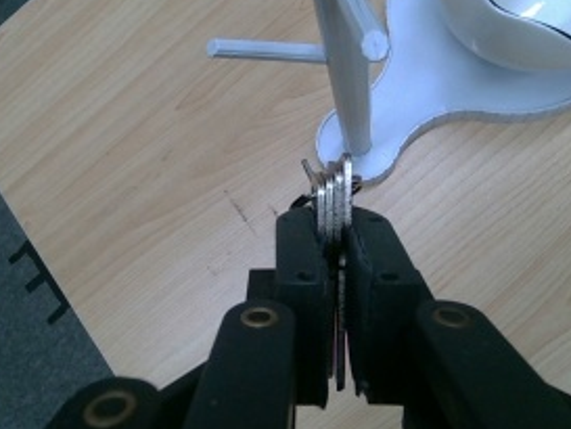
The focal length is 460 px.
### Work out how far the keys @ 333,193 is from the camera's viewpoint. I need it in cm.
9.8

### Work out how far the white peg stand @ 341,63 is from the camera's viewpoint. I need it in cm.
19.3

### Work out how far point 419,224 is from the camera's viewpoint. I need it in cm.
31.1

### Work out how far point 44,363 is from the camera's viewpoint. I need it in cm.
99.6

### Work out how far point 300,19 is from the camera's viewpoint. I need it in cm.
35.4

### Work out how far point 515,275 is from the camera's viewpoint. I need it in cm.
29.5

